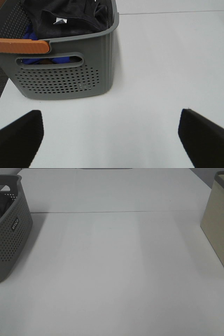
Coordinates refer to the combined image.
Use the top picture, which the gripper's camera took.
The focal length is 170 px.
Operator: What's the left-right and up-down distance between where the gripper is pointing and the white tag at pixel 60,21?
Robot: Left: 12.0 centimeters, then up: 4.8 centimeters
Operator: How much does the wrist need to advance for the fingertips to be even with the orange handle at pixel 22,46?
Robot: 17.7 centimeters
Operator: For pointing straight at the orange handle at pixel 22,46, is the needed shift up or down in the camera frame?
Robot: Up
